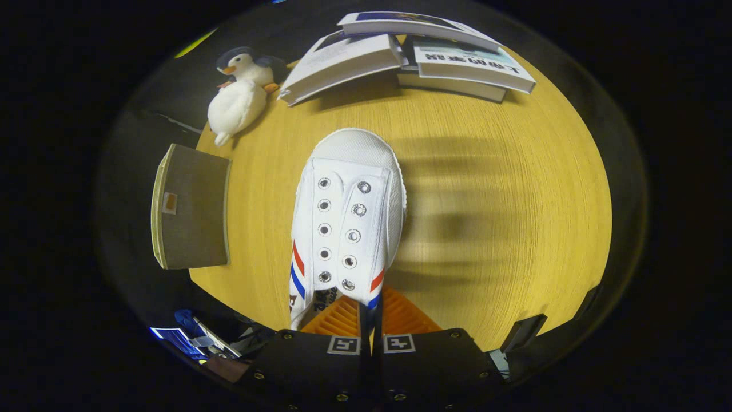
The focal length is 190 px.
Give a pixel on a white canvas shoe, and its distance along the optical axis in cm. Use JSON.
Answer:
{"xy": [347, 217], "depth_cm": 11.1}

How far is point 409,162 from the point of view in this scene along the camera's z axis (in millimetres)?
217

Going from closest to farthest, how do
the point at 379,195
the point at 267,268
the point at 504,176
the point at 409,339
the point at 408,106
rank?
1. the point at 409,339
2. the point at 379,195
3. the point at 504,176
4. the point at 408,106
5. the point at 267,268

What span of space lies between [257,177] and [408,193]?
0.887ft

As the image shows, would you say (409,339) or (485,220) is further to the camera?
(485,220)

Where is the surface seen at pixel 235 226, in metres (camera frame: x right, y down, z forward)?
(-0.283, 0.030, 0.312)

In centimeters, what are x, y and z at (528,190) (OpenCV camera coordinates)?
(19.3, -3.2, 17.0)

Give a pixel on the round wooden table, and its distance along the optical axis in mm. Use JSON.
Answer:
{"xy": [485, 189], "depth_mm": 189}

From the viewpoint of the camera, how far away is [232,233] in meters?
0.316

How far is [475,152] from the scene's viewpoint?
0.193 meters

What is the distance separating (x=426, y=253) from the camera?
20.6cm

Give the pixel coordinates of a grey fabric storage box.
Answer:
(191,206)

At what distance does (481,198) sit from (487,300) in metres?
0.146

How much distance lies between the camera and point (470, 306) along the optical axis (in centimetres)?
18.5

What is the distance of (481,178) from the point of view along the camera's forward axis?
19.1 cm

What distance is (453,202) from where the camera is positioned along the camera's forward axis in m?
0.200

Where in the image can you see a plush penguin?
(240, 91)

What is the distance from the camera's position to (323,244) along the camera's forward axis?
4.48 inches

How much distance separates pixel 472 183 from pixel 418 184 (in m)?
0.066

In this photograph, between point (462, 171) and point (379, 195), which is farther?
point (462, 171)

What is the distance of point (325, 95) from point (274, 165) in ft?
0.545
